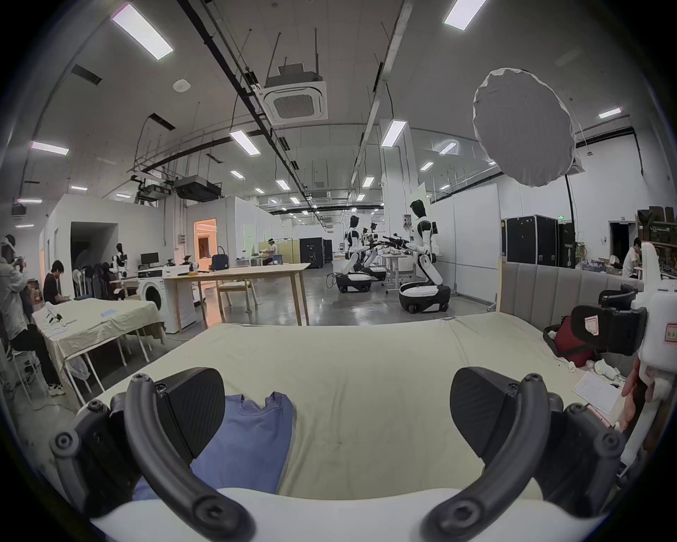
- What distance is pixel x=207, y=241 from the camera at?
- 6.57 m
- please estimate depth for pixel x=205, y=306
- 3.26 m
- camera to pixel x=370, y=290 longer than camera to pixel x=418, y=132? Return a boolean.
- False
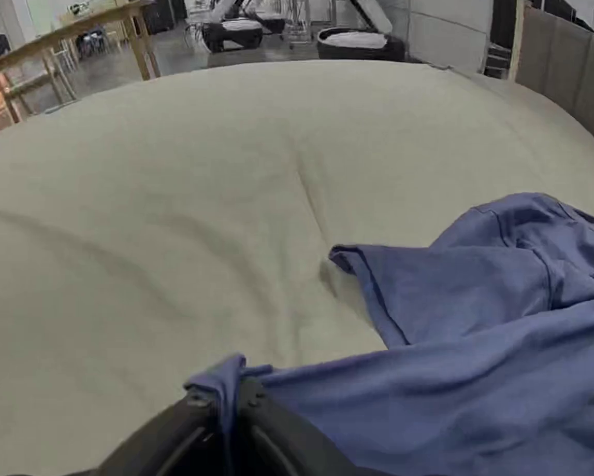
- What distance is pixel x=449, y=329 from the camera at?
- 0.18 m
- please estimate depth for pixel x=313, y=231
- 0.28 m
- camera to pixel x=77, y=427 longer than camera to pixel x=400, y=135? Return a boolean.
- False
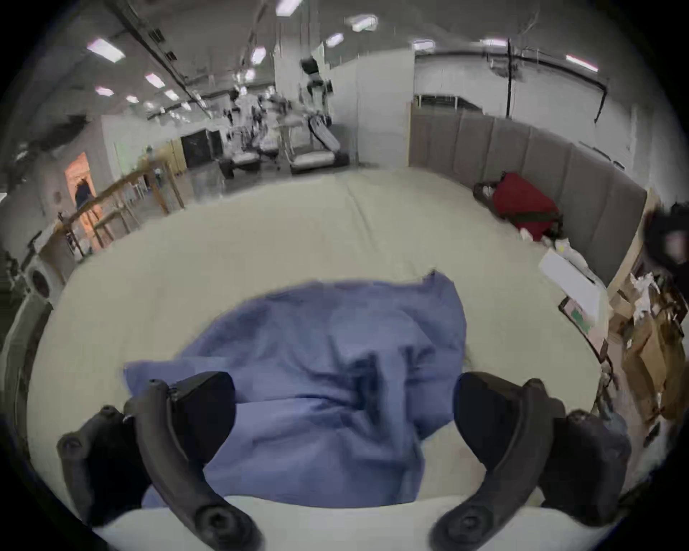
- What distance is pixel x=505, y=363 from the camera at?
- 0.19 m
- please estimate depth for pixel x=451, y=245
- 0.38 m
- camera to pixel x=434, y=182 longer than camera to pixel x=399, y=263? Return a boolean.
- True
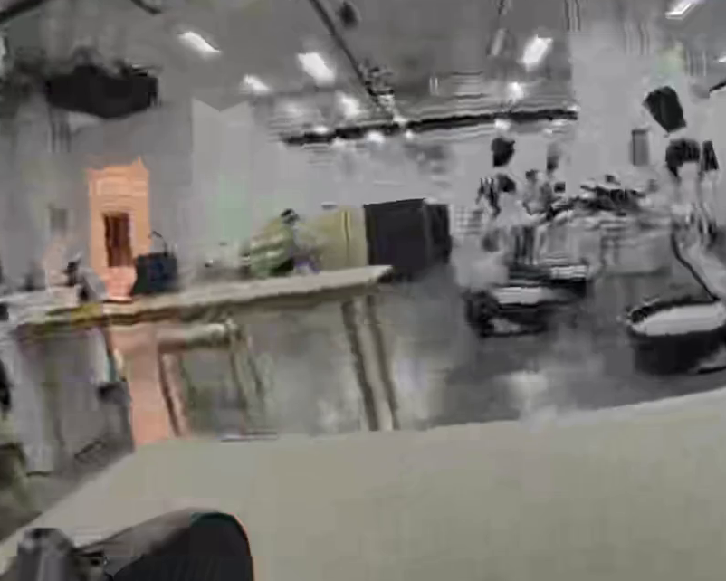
- What distance is pixel x=169, y=344 from the camera at?
- 3.13 m
- please estimate depth for pixel x=595, y=186
- 2.22 m
- camera to pixel x=514, y=197 longer than camera to pixel x=578, y=34? Return a boolean.
- False
